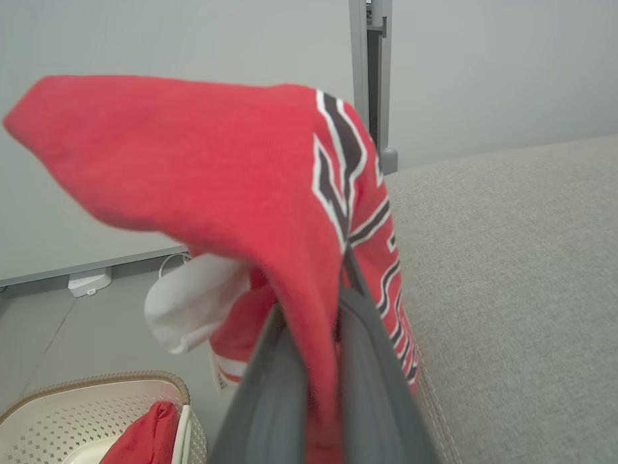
Prompt: Let me know the depth of the point at <523, 253>. Answer in centimetres. Leave out the unit.
Response: 27.4

Prompt: I want to know how far the point at <551, 33> is from the camera. Answer in centimetres. Leave out the unit.
Response: 59.7

Prompt: What distance is the point at <503, 165> from the camera at (centimetres)? Leave out the unit.
Response: 39.9

Prompt: how far away is the point at <45, 423> from the camera in this shot
Answer in centimetres. Leave out the unit.
Response: 49.3

